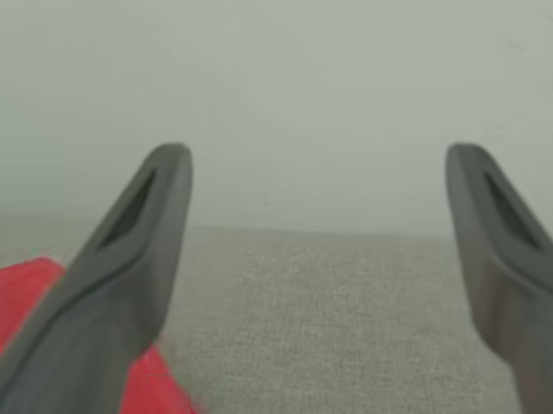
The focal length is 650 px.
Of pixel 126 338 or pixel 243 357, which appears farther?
pixel 243 357

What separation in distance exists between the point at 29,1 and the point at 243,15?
0.20 meters

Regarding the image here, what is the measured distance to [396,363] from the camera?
31.6 centimetres

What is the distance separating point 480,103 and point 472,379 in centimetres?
29.9

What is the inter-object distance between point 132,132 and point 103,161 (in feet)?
0.15

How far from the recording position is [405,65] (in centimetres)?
53.2

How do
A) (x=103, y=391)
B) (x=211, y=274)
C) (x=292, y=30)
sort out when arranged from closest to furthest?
(x=103, y=391) < (x=211, y=274) < (x=292, y=30)

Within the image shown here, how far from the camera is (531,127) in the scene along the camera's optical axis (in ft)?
1.76

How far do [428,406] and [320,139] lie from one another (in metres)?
0.32

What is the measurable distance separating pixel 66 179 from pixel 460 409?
0.47 meters

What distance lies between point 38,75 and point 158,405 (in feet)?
1.45

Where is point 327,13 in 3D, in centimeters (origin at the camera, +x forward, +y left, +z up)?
(52.3, -4.3, 16.4)

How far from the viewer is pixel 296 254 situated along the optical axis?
42.3 cm

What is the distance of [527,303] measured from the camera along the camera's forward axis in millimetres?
76

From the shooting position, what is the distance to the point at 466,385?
30.0 centimetres

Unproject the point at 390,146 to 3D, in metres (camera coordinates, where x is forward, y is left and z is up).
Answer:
(0.569, -0.103, 0.055)

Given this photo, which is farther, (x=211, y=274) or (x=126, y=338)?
(x=211, y=274)

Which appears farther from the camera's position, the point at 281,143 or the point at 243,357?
the point at 281,143

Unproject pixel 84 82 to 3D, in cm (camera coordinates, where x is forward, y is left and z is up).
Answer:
(59.2, 17.8, 11.6)

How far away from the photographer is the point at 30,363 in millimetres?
73

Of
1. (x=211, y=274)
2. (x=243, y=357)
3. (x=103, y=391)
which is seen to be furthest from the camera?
(x=211, y=274)

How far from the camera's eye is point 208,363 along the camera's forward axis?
0.32 meters

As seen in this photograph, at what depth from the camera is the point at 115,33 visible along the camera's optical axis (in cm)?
56.4
